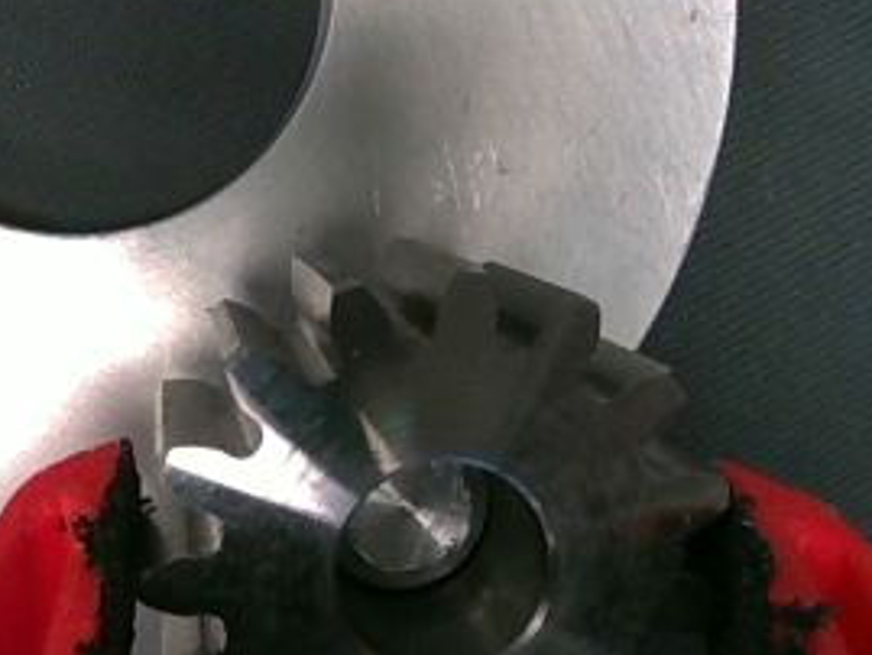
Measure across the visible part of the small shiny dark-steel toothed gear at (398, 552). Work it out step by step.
Actual size ≈ 3.6 cm
Endpoints: (163, 504), (661, 607)
Size in the image = √((661 - 163)² + (607 - 504)²) = 509 px
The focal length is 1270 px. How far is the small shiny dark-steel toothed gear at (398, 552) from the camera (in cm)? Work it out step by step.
Distance from the camera = focal length · actual size / size in the image = 1270 · 3.6 / 509 = 9.0 cm
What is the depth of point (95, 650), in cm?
7.8
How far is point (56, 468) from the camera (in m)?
0.094
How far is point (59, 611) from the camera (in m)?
0.081
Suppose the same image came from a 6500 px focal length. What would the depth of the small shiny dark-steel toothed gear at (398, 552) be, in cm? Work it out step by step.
Distance from the camera = focal length · actual size / size in the image = 6500 · 3.6 / 509 = 46.0 cm
